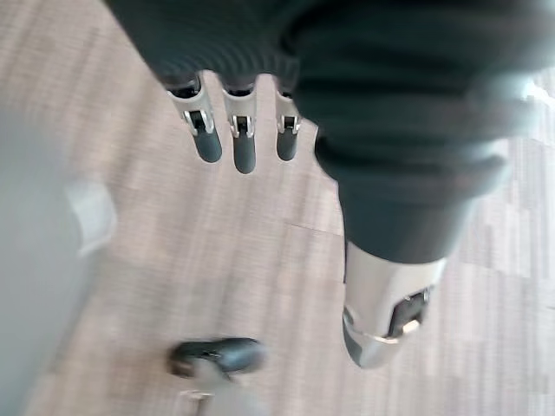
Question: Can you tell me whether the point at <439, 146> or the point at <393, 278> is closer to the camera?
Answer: The point at <439, 146>.

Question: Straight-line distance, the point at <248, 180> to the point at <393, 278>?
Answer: 575mm.

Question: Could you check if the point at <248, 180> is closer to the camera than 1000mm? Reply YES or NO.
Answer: YES.

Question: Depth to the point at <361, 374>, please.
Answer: 708mm.

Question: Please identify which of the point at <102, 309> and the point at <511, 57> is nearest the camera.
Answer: The point at <511, 57>.

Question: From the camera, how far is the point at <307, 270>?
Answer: 671mm.

